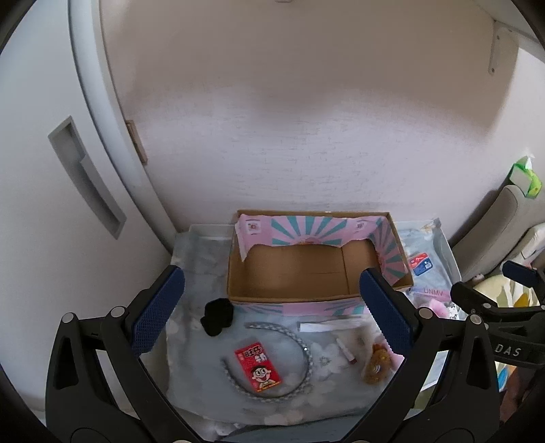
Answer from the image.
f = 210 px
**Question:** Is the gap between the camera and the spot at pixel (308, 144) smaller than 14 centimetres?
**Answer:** No.

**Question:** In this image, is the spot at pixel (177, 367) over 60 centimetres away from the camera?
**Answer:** No.

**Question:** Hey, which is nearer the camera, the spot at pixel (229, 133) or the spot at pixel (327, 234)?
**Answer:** spot at pixel (229, 133)

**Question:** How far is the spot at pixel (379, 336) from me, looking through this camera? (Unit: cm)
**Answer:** 32.3

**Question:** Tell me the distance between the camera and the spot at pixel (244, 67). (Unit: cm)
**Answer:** 22.3

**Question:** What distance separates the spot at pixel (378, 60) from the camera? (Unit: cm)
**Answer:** 20.1

